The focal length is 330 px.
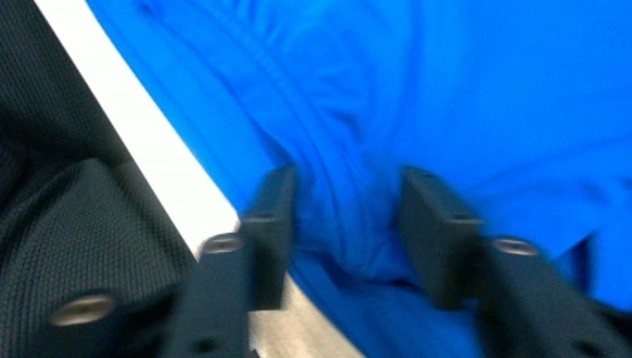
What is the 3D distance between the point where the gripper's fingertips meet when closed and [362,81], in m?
0.045

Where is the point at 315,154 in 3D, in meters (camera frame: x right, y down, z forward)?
(0.000, -0.008, 0.109)

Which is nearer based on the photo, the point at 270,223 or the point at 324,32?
the point at 270,223

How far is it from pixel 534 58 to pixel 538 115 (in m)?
0.021

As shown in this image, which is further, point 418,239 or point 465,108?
point 465,108

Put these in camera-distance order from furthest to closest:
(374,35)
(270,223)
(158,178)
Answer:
(374,35)
(158,178)
(270,223)

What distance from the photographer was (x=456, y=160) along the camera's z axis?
11.4 centimetres

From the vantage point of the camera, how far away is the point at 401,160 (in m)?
0.115

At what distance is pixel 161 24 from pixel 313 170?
0.276 feet

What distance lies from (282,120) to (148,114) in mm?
46

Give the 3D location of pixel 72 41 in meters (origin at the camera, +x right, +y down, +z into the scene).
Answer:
(-0.091, -0.051, 0.120)

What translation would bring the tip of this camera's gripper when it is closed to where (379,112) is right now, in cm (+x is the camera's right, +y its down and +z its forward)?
(1.4, -3.0, 0.5)

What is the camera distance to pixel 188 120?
0.109 metres

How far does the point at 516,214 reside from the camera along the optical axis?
0.103 meters

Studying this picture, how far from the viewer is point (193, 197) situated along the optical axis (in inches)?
3.88

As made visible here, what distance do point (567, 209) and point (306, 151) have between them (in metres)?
0.085

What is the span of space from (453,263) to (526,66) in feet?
0.284

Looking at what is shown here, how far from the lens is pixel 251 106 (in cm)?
11.3

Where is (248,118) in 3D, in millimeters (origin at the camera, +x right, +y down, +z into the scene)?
(-23, -20, 109)

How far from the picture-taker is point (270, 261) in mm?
75

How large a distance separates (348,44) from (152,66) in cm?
7.3

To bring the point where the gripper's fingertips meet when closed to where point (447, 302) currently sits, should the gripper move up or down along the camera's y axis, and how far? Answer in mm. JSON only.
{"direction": "down", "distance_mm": 23}

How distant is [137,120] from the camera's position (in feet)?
0.359

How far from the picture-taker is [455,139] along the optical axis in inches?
4.52

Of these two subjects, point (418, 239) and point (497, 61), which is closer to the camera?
point (418, 239)

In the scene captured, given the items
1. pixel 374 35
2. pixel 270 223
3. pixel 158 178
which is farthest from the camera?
pixel 374 35

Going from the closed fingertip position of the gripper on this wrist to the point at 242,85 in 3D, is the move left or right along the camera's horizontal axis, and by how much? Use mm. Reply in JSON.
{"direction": "left", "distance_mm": 35}
